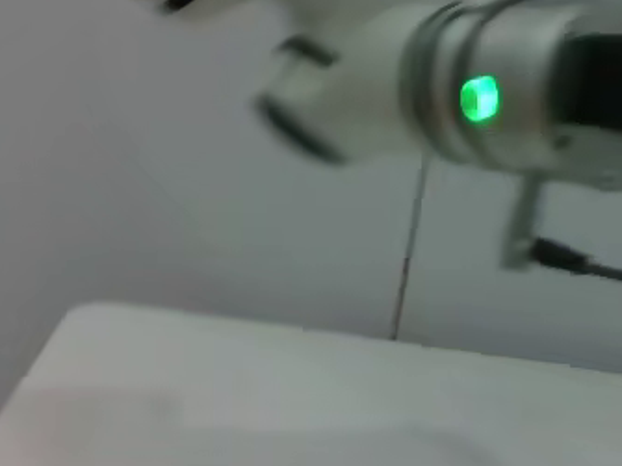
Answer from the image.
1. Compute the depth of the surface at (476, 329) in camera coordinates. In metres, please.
roughly 0.770 m
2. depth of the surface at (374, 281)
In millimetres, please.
roughly 761 mm
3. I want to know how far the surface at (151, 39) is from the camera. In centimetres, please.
roughly 71.7 cm
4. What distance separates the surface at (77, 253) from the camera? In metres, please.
roughly 0.756 m
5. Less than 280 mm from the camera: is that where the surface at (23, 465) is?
no
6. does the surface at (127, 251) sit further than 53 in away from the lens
no
